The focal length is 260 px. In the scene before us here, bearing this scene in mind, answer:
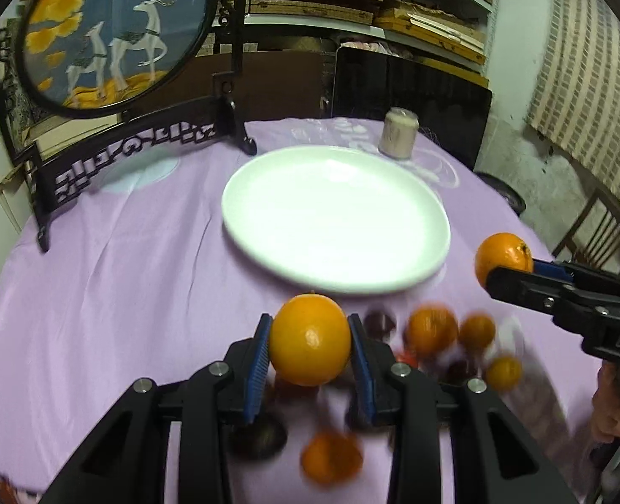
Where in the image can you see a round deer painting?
(109, 42)

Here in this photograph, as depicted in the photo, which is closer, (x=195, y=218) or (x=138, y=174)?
(x=195, y=218)

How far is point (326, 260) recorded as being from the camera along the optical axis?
250 millimetres

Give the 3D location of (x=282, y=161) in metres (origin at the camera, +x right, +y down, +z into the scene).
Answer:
(-0.038, -0.123, 0.340)

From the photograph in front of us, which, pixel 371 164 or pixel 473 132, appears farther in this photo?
pixel 473 132

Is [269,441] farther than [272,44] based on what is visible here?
No

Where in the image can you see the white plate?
[410,277]

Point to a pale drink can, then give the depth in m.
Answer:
(397, 133), 0.417 m

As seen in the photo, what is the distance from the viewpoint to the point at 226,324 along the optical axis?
0.196m

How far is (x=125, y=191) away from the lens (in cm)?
31.8

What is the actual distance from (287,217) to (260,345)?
0.680 ft

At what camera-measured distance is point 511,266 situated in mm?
109

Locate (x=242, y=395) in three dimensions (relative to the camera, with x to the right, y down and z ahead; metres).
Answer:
(-0.021, 0.045, 0.070)

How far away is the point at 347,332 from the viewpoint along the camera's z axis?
10.4 cm

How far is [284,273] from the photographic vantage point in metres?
0.199

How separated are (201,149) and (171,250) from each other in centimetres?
25.1

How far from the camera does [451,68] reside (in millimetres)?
936

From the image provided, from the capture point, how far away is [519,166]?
1098 millimetres

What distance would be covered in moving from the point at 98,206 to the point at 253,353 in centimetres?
36.7

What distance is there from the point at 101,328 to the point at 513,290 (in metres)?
0.303
